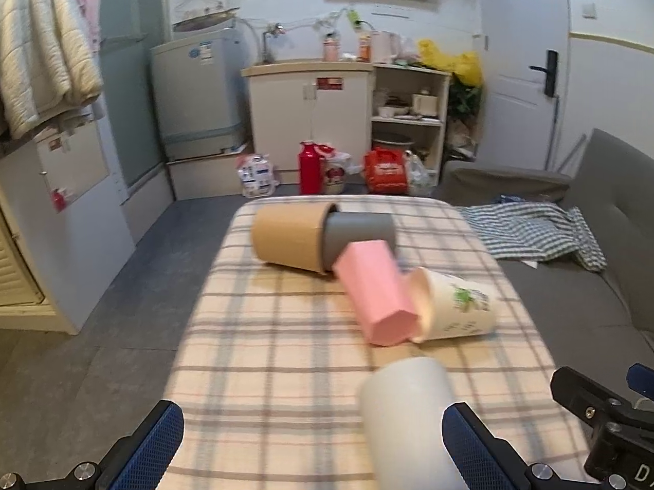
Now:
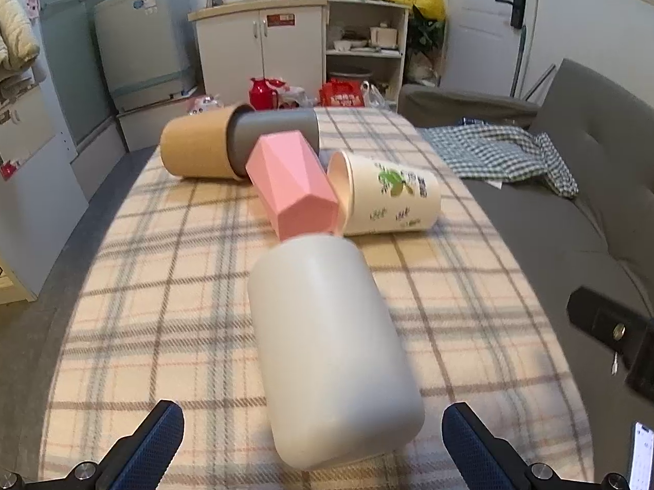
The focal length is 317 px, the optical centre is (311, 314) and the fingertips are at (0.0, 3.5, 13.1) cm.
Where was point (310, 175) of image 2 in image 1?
[398, 290]
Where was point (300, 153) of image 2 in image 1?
[387, 267]
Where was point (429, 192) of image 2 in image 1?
[490, 306]
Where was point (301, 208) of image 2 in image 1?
[392, 320]
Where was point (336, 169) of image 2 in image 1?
[417, 283]
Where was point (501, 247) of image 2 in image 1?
[539, 346]
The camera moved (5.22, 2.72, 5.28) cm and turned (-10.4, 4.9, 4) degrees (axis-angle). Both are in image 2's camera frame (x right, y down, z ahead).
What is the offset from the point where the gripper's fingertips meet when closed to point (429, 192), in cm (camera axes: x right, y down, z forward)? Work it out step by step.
Same point in image 1: (490, 306)
Lens distortion: too large to triangulate
Depth by eye ≈ 22.2 cm
Right of the camera ≈ 9.2 cm
Down from the camera ≈ -9.6 cm
From the fingertips = (right, down, depth) − fingertips = (9.2, -9.6, 22.2) − (0.0, 3.5, 13.1) = (9.2, -13.1, 9.1) cm
Is that point where the fingertips would close? no
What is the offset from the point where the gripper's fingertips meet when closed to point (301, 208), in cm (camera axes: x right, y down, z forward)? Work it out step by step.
Same point in image 1: (392, 320)
Lens distortion: small
Corrected for the turn = (392, 320) rotated by (10.4, -4.9, -4) degrees = (363, 258)
Shift in x = 363 − 301 = 62 px
Pixels from centre = 363 − 311 = 52 px
Depth = (focal length × move right − pixels from centre × move ahead) / shift = (317 × 5.22 − 52 × 5.28) / 62 = (1654.74 − 274.56) / 62 = 1380.18 / 62 = 22.3 cm
Right of the camera ≈ -0.8 cm
Down from the camera ≈ -7.8 cm
From the fingertips = (right, down, depth) − fingertips = (-0.8, -7.8, 22.3) − (0.0, 3.5, 13.1) = (-0.8, -11.3, 9.2) cm
Is that point where the fingertips would close? no
